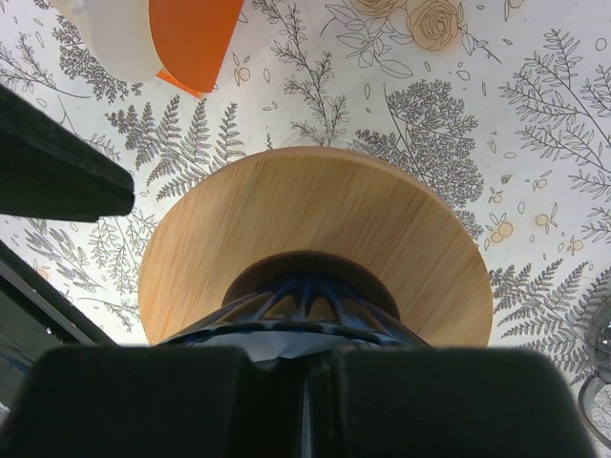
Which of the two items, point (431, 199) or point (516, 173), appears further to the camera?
point (516, 173)

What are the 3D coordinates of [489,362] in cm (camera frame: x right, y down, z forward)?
(1.6, 1.1, 3.2)

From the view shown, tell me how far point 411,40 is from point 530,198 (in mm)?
130

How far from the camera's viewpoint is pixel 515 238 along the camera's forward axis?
0.26 m

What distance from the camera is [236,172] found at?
107mm

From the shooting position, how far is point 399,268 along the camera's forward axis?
116mm

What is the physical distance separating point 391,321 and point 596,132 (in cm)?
22.0

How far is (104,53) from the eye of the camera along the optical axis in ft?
0.47

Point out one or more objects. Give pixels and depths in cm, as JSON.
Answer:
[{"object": "coffee filter", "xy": [273, 346], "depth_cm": 7.2}, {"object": "blue dripper", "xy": [307, 307], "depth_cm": 10.2}]

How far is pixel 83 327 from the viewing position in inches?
13.17

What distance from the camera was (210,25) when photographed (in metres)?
0.19

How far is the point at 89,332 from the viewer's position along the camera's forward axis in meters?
0.34

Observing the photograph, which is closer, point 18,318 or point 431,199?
point 431,199

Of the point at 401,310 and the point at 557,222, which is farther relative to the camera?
the point at 557,222

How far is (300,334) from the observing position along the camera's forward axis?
75 mm

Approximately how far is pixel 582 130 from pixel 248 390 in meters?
0.27

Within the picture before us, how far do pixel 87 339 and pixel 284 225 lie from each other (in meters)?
0.32

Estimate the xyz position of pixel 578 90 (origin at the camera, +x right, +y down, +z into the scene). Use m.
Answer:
(0.159, -0.085, 0.219)
